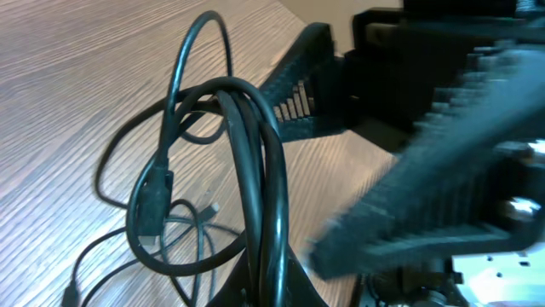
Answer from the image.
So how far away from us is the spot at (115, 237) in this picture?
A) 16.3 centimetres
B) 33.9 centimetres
B

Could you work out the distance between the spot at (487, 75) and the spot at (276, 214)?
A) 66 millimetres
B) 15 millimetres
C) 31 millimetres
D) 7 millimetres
A

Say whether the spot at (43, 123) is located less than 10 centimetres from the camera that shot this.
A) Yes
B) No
B

